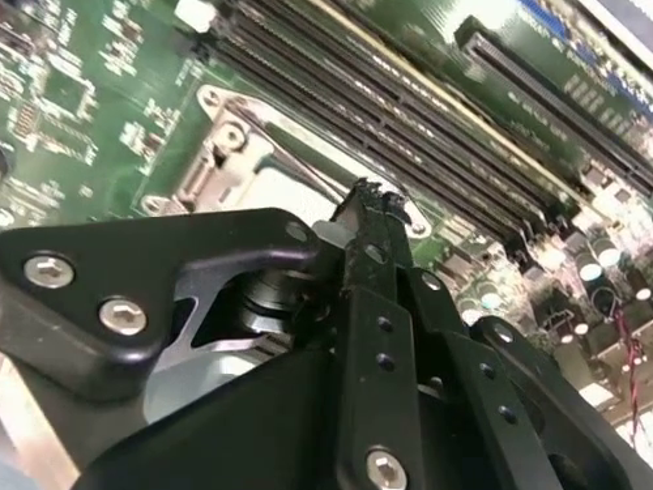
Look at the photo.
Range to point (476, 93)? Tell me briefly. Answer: Close to 17.3 centimeters.
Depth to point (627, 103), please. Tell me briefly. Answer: Close to 17.1 centimeters.
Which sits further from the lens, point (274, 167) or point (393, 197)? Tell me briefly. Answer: Point (274, 167).
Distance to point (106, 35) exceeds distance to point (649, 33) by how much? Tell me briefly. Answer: Close to 7.9 centimeters.
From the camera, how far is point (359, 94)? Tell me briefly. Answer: Looks like 17.6 centimeters.
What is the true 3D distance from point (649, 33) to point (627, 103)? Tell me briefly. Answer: Close to 8.8 centimeters.
